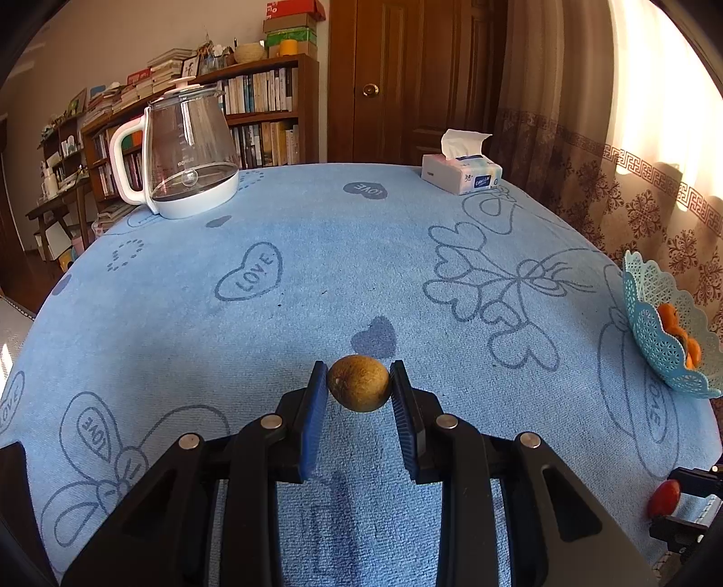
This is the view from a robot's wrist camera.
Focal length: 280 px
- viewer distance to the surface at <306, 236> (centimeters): 27.7
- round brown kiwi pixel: <359, 383>
